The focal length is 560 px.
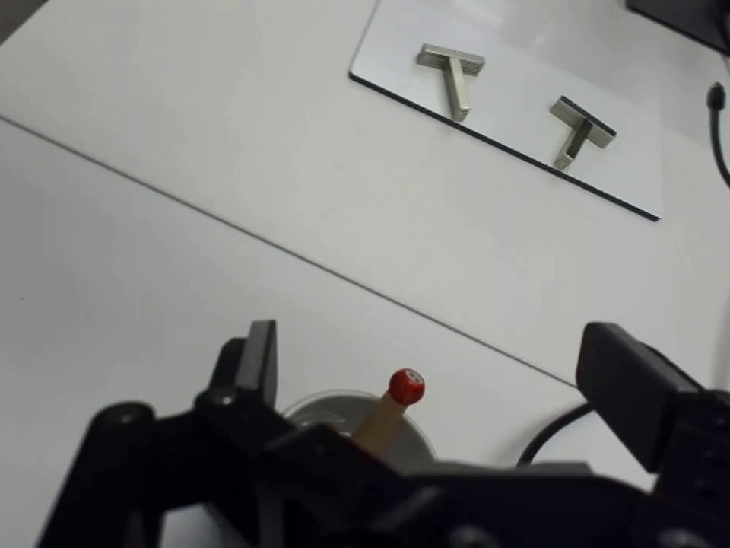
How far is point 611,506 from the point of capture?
0.302 feet

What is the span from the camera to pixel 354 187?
398 millimetres

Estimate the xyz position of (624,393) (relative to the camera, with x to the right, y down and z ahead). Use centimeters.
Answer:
(6.4, 3.0, 14.4)

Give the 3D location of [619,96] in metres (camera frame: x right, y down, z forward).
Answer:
(0.241, -0.169, 0.552)

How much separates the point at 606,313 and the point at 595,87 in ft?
0.789

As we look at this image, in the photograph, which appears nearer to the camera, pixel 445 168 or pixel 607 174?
pixel 445 168

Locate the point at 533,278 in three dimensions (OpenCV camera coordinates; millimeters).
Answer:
(121, 4, 416)

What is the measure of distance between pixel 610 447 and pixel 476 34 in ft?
1.205

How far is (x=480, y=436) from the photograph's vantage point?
348mm

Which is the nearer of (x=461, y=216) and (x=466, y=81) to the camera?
(x=461, y=216)

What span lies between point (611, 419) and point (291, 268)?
23.8 centimetres

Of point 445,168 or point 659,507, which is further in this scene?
point 445,168

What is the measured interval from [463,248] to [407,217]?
4.6 cm

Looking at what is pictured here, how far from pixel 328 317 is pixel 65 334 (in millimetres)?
152

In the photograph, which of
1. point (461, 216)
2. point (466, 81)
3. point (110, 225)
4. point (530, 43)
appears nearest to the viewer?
point (110, 225)

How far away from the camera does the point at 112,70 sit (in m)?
0.372

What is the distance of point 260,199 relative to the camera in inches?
14.47

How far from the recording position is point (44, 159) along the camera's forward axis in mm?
330

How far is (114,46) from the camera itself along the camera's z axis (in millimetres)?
381

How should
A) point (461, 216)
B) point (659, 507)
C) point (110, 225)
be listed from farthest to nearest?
point (461, 216) → point (110, 225) → point (659, 507)

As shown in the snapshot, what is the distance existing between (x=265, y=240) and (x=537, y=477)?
0.281m

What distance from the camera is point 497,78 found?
19.69 inches

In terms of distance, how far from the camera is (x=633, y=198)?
1.598 ft
